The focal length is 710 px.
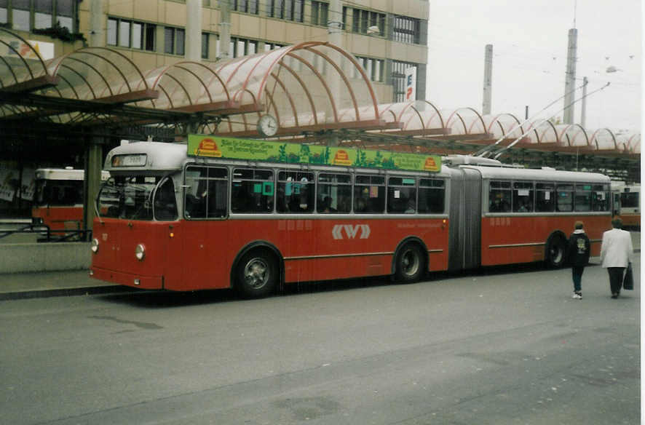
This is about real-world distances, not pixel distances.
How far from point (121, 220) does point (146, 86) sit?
13.8 feet

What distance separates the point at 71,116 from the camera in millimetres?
19750

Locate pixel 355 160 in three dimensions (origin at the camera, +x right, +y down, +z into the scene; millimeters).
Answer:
(683, -1073, 14633)

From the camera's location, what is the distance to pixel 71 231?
15.3 m

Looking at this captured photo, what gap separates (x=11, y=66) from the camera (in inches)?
542

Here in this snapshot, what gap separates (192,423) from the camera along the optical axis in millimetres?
5355

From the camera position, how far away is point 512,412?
5.82 meters

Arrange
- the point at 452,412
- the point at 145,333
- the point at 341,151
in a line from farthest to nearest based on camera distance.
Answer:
1. the point at 341,151
2. the point at 145,333
3. the point at 452,412

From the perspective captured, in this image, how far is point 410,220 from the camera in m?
15.9

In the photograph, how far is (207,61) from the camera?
36500 mm

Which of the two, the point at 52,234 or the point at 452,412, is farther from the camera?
the point at 52,234

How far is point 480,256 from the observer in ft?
57.7

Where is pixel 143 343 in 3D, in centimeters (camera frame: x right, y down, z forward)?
(-212, 155, 837)

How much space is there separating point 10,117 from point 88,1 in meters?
12.0

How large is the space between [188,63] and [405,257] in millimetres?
6860

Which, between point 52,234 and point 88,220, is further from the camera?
point 52,234

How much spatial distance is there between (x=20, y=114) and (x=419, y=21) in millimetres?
12588

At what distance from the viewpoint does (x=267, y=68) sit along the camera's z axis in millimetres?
16359

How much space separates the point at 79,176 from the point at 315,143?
1122 cm

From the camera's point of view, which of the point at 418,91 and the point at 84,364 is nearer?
the point at 84,364

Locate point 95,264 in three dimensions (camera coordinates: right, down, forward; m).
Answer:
(-3.97, 0.91, 12.42)

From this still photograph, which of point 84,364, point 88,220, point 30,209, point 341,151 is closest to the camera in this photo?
point 84,364

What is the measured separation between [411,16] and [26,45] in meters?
15.4
